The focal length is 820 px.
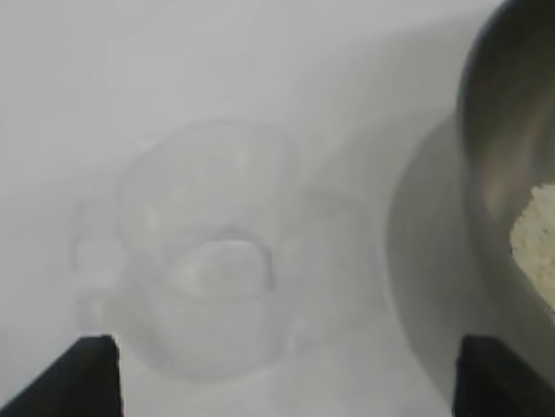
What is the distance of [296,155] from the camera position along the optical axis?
362 mm

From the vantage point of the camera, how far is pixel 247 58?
1.292ft

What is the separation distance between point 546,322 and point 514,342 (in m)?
0.073

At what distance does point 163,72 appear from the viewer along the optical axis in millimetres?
386

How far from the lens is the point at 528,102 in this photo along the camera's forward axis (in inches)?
13.68

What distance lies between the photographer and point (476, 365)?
111mm

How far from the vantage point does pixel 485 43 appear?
11.65 inches

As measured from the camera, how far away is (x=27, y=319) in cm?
31.3

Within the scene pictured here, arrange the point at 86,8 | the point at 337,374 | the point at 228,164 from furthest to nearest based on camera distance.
the point at 86,8, the point at 228,164, the point at 337,374

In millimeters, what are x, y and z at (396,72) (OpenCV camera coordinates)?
(57, -65, 393)

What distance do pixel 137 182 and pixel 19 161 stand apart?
5.1 centimetres

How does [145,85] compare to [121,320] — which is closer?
[121,320]

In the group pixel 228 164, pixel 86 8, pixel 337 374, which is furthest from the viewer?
pixel 86 8

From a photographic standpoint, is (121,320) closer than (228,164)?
Yes

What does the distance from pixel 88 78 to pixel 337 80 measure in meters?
0.116

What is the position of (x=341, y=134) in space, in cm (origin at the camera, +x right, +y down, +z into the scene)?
(2.9, -3.3, 37.0)

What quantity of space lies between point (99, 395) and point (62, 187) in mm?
248

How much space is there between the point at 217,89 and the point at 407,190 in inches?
3.95

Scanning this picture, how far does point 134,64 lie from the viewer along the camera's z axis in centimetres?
38.8

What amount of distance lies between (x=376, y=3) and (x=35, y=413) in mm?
357

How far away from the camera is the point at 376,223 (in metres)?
0.344

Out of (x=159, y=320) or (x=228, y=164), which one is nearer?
(x=159, y=320)

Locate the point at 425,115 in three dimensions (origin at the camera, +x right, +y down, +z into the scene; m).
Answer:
(0.068, -0.043, 0.378)
